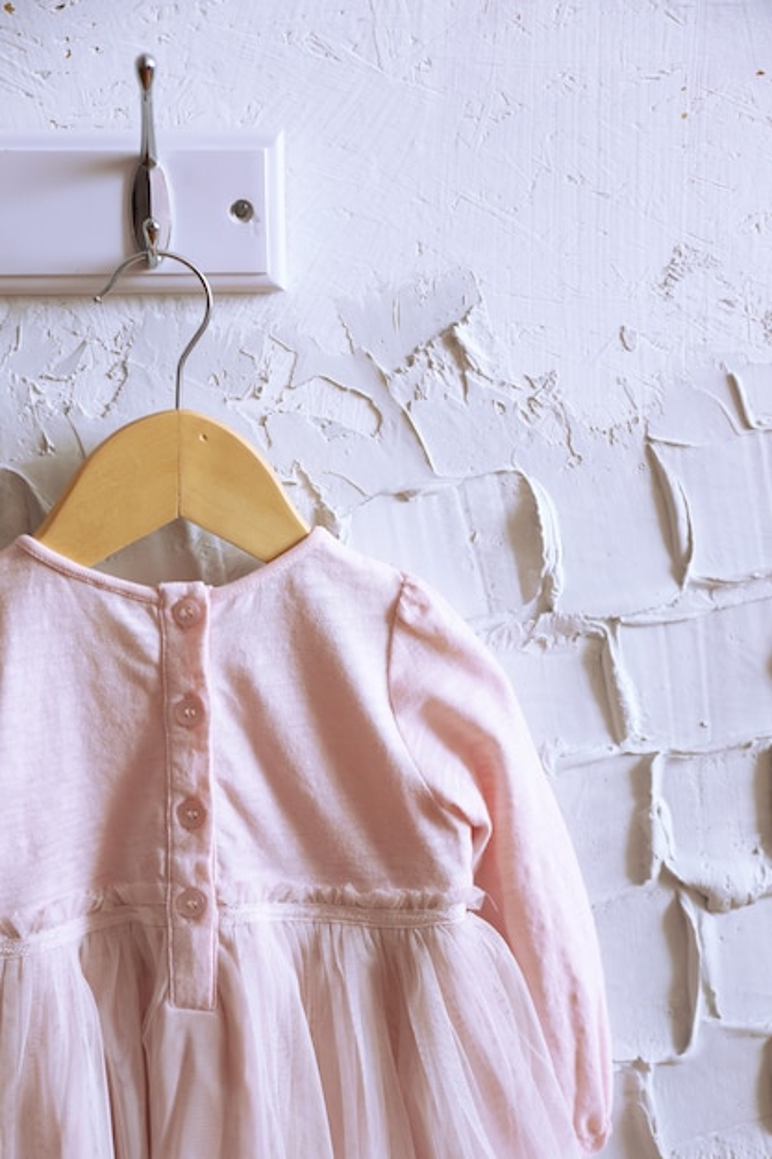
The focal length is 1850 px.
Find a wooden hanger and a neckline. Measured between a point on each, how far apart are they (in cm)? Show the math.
Wooden hanger: at (173, 478), depth ≈ 68.2 cm
Neckline: at (171, 584), depth ≈ 69.2 cm
Gap in the image plane ≈ 3.9 cm
Depth gap = 69.2 - 68.2 = 1.0 cm
Straight-line distance = √(gap in the image plane² + depth gap²) = √(3.9² + 1.0²) = 4.0 cm
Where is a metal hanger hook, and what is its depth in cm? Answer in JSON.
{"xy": [193, 271], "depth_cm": 70.7}
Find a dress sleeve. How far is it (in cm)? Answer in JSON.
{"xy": [508, 839], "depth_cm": 69.7}
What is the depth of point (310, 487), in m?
0.75
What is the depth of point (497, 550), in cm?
75.8
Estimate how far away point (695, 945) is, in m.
0.78
